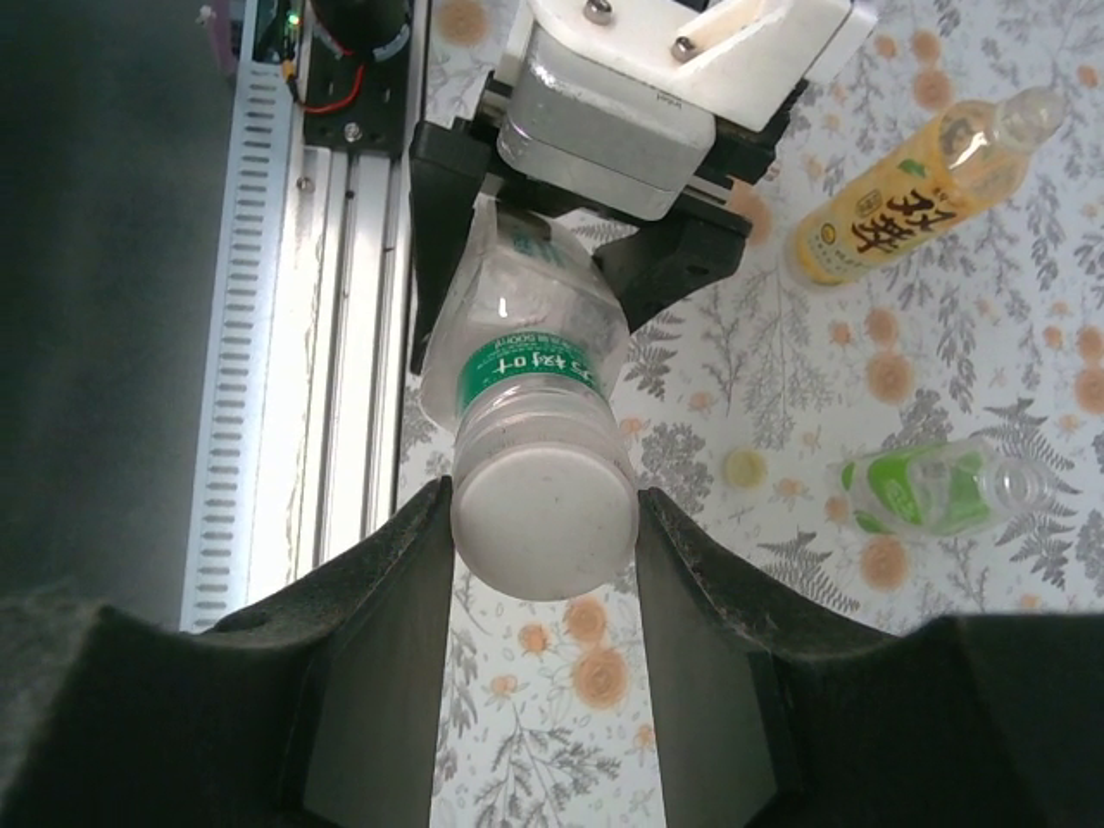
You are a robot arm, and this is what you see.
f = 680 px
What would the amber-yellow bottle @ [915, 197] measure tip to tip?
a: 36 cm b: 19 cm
b
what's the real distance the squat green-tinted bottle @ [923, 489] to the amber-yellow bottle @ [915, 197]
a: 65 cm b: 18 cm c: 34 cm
b
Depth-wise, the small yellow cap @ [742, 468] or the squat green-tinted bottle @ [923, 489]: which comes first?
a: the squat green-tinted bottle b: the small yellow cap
a
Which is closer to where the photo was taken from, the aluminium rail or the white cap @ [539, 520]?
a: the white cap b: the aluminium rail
a
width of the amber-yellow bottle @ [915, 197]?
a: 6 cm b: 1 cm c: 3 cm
a
